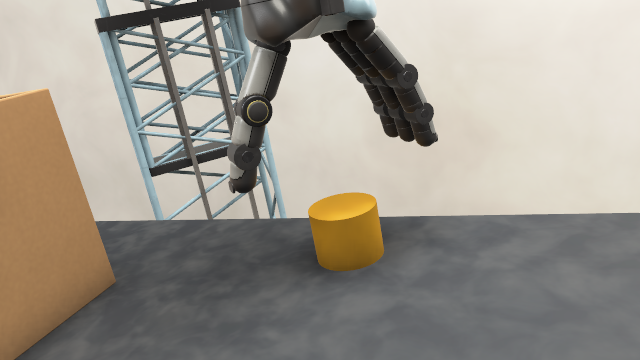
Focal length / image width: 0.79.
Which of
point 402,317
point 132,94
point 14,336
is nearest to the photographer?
point 402,317

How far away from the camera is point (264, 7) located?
42.0 cm

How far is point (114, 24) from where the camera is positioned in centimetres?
112.7

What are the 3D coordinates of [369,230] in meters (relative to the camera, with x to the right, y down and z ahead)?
(0.048, 0.049, 0.494)

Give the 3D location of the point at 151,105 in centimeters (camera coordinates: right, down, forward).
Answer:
(-74.7, -33.0, 225.7)

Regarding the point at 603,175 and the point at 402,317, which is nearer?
the point at 402,317

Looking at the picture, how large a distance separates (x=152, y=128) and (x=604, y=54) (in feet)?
5.898

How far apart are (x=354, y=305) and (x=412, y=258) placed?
90 millimetres

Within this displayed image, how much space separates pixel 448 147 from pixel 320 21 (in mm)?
1489

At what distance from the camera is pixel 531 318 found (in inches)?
15.03

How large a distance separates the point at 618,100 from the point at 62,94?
2.318m

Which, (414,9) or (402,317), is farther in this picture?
(414,9)

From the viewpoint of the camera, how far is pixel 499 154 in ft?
5.890

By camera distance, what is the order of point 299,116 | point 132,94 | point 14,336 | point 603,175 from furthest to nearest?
point 299,116 > point 603,175 > point 132,94 > point 14,336

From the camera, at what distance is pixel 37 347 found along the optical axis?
18.49 inches

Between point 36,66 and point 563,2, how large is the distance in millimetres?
2257

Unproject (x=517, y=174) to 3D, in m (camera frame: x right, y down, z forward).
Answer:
(0.698, -0.019, 1.798)

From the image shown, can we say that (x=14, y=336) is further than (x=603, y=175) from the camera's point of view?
No

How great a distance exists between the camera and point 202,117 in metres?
2.184

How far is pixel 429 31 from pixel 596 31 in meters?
0.506

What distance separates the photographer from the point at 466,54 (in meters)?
1.713

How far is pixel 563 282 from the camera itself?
0.417 m

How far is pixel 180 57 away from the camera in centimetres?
211.4
